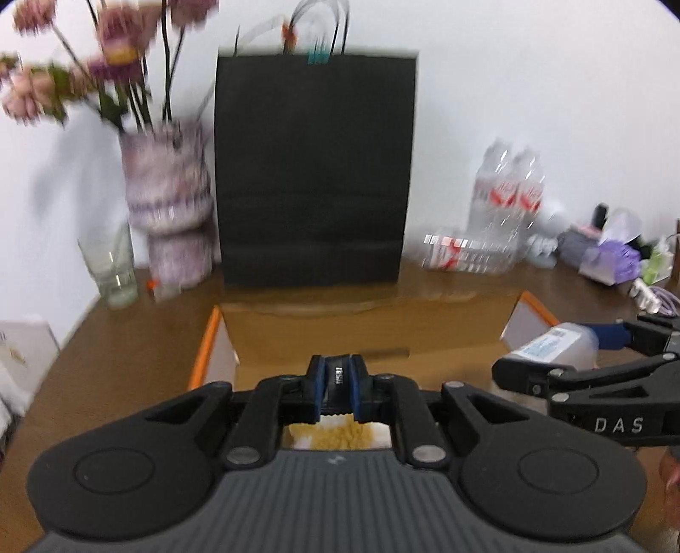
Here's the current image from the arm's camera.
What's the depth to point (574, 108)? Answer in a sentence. The camera sees point (574, 108) at a depth of 0.451 m.
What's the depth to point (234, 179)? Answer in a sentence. The camera sees point (234, 179) at a depth of 0.375 m.
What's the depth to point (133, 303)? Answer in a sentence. The camera sees point (133, 303) at a depth of 0.409 m.
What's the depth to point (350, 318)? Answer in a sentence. The camera sees point (350, 318) at a depth of 0.308 m.
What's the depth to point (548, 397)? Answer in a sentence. The camera sees point (548, 397) at a depth of 0.111 m.
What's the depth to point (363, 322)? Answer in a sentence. The camera sees point (363, 322) at a depth of 0.313 m.
